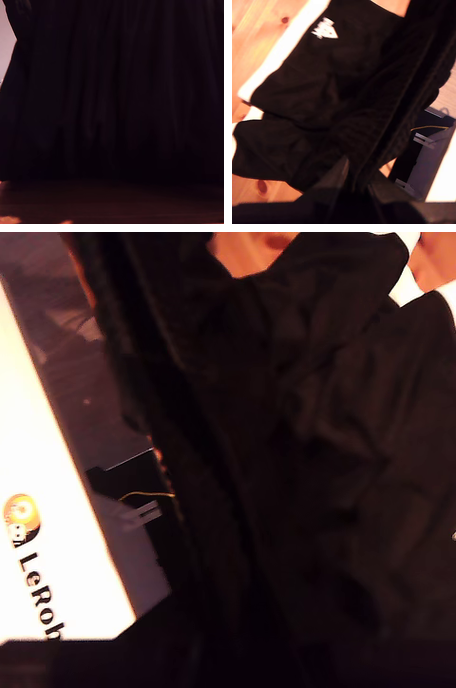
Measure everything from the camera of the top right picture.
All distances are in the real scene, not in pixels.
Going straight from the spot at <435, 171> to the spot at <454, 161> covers 39 millimetres.
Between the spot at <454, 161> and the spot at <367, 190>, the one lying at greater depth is the spot at <454, 161>.
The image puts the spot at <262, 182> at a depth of 405 millimetres.
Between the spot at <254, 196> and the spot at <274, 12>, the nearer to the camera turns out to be the spot at <254, 196>.
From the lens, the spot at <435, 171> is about 400 millimetres away.
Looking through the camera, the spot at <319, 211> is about 62 millimetres away.
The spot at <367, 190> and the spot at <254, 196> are 379 millimetres apart.
